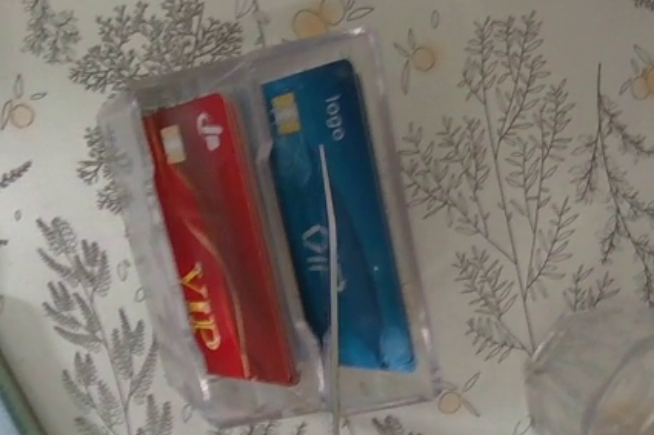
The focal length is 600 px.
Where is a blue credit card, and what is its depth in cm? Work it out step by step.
Pixel: (316, 108)
Edge pixels: (286, 234), (384, 214)
Size in pixels = sqrt((384 - 286)**2 + (234 - 214)**2) = 100 px
Physical size ~ 2.9 cm
Distance = focal length * physical size / size in pixels = 600 * 2.9 / 100 = 17.4 cm
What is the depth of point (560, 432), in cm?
21.3
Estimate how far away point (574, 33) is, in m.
0.224
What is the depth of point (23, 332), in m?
0.211
